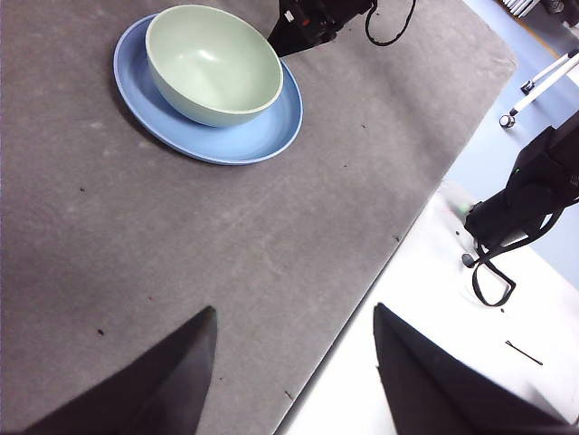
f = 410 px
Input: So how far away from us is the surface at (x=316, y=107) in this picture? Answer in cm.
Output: 52 centimeters.
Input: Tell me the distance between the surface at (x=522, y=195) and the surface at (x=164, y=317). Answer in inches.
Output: 15 inches.
